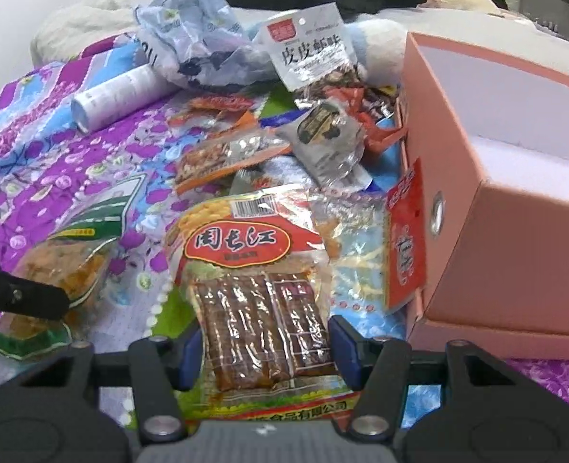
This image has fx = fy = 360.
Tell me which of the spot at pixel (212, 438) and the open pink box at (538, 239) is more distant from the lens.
open pink box at (538, 239)
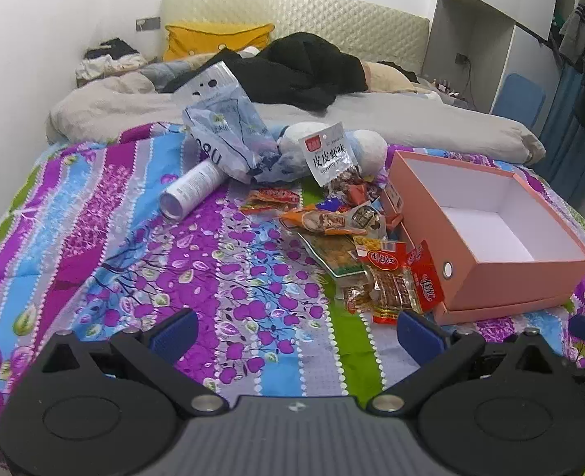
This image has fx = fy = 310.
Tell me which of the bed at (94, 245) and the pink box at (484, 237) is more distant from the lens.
pink box
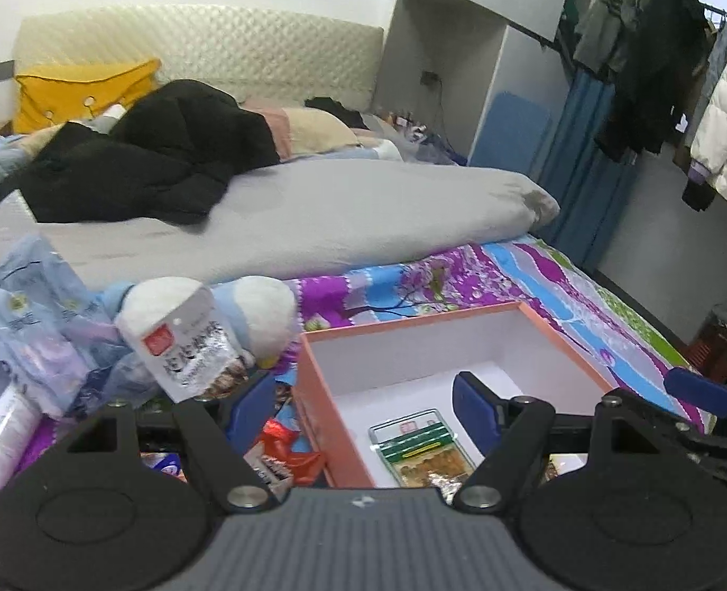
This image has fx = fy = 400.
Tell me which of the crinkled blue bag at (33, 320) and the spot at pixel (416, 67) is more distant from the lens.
spot at pixel (416, 67)
